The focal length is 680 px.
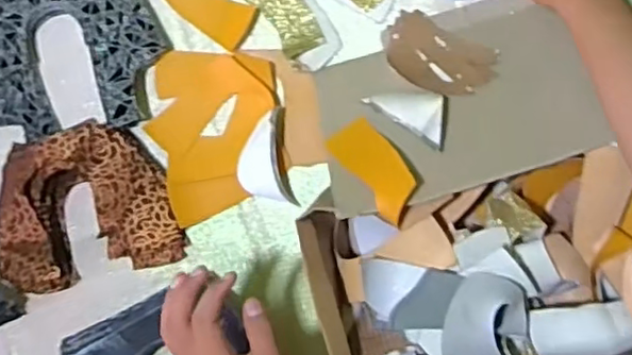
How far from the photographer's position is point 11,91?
73.4 cm

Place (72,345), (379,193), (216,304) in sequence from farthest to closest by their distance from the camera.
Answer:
(72,345), (379,193), (216,304)

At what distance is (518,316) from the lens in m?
0.55

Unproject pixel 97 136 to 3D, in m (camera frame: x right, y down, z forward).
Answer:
(-0.209, -0.040, 0.689)

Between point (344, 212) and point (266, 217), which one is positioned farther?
point (266, 217)

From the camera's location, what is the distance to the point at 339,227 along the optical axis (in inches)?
26.00

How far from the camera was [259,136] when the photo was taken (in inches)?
26.46

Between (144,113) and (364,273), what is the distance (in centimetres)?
29.4

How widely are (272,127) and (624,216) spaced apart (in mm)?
333

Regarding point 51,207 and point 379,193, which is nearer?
point 379,193

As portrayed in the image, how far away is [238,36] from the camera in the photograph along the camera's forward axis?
70.0 cm

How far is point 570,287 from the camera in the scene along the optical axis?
22.62 inches

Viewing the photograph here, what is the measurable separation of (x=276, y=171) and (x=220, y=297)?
0.632 feet

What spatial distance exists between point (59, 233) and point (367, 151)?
1.069 feet

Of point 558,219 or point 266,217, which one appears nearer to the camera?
point 558,219

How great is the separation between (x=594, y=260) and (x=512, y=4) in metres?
0.26

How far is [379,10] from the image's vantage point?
0.68m

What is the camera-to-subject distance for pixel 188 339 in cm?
50.7

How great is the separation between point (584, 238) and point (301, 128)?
11.50 inches

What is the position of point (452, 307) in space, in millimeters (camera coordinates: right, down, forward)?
(112, 107, 556)

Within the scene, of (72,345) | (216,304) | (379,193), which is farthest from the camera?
(72,345)

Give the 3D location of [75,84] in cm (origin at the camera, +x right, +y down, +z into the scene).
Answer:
(-27.7, -10.9, 83.0)

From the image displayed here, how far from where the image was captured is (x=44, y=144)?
2.241 ft
